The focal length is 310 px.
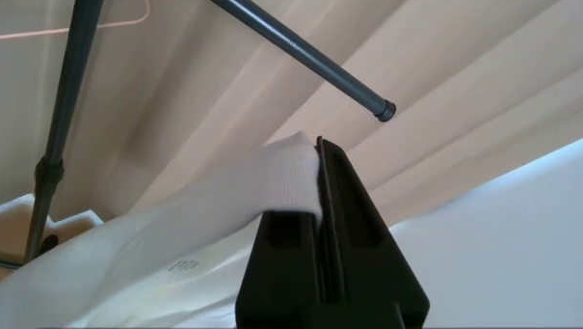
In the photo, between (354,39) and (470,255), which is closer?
(354,39)

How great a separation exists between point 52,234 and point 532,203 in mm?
1493

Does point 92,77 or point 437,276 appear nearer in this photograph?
point 92,77

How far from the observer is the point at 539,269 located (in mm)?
760

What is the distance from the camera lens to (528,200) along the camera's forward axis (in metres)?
0.815

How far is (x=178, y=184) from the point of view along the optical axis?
985mm

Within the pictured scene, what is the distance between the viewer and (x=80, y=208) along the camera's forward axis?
1.116m

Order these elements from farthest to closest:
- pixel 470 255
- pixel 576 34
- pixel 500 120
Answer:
pixel 470 255, pixel 500 120, pixel 576 34

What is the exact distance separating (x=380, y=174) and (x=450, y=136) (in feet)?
0.700

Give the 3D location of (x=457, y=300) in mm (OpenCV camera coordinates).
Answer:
(474, 389, 892)

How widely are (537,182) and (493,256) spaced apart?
0.224 m

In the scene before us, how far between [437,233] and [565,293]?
1.094 feet

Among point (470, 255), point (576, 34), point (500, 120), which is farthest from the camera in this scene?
point (470, 255)

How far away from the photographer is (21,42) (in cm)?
58.8

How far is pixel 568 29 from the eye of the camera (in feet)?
1.822

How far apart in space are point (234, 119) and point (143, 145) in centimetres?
28.9

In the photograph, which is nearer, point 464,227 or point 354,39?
point 354,39

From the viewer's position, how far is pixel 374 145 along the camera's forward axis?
808 mm

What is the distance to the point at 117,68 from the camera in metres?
0.622

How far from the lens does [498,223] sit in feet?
2.823

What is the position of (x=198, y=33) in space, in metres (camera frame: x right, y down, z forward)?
(-0.177, -0.248, 0.584)

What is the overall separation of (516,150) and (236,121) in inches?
28.11

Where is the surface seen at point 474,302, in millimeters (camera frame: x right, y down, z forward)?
(503, 378, 855)
